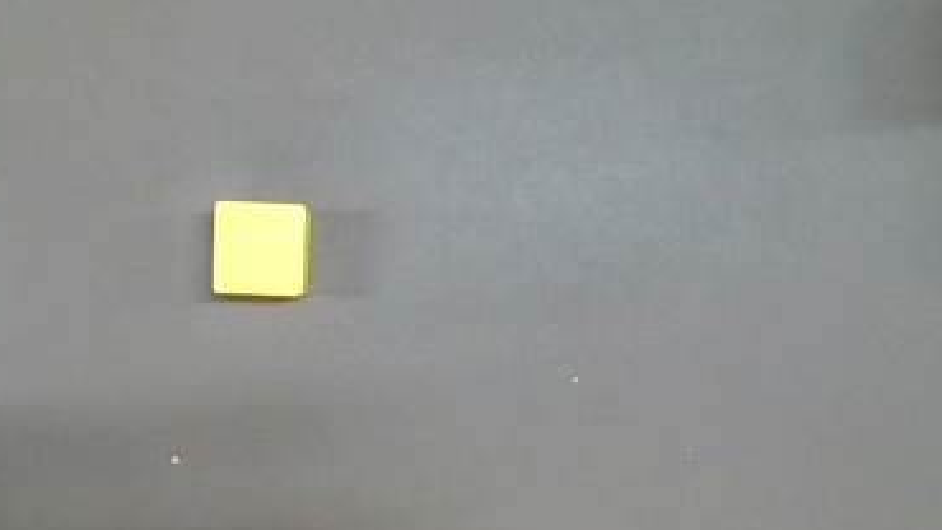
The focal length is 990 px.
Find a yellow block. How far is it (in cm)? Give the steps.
Pixel: (263, 238)
Opposite edges: (215, 248), (309, 248)
Apparent size = 309 - 215 = 94 px
Actual size ≈ 5.1 cm
Depth = focal length * actual size / apparent size = 990 * 5.1 / 94 = 53.7 cm
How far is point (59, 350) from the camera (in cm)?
59.4
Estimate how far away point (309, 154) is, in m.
0.576
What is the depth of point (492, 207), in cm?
57.9
